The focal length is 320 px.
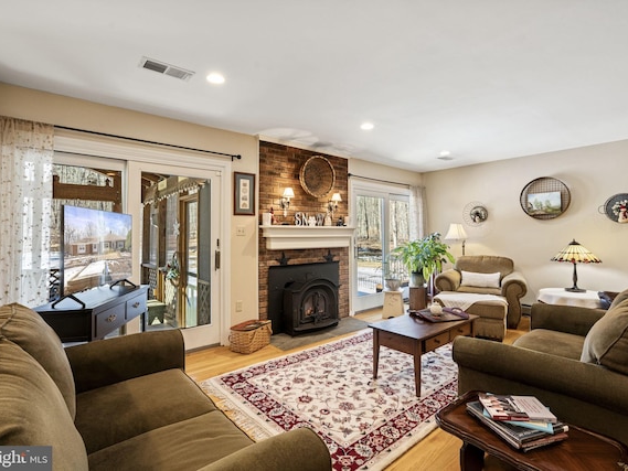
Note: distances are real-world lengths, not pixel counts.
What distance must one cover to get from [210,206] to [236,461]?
3119mm

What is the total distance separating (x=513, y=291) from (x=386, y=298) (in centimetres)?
168

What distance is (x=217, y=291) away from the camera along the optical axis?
374 centimetres

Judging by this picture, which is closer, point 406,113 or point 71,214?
point 71,214

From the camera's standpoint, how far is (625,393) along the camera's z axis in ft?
4.17

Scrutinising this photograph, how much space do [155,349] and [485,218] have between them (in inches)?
204

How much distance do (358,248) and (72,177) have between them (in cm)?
370

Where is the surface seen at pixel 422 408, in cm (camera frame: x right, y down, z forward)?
(79, 125, 230)

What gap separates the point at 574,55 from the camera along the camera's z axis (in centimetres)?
215

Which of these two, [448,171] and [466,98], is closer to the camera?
[466,98]

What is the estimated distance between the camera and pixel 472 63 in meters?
2.28

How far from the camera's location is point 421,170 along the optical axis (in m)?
5.96

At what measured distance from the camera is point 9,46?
2169mm

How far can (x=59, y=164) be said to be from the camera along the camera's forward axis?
292 centimetres

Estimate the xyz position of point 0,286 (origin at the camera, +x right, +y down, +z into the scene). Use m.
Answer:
(-2.31, 0.37, 2.50)

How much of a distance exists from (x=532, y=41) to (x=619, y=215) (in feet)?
11.1

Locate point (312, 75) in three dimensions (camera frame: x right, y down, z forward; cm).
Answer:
(0, -123, 249)

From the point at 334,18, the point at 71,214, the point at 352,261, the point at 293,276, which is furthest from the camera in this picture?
the point at 352,261

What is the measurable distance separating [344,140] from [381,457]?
11.1 feet

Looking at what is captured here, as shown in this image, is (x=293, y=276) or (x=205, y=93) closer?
(x=205, y=93)

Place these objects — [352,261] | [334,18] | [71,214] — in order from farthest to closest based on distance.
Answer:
[352,261] → [71,214] → [334,18]

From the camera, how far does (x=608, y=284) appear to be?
13.5 feet

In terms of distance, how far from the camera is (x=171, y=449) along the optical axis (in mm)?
1222
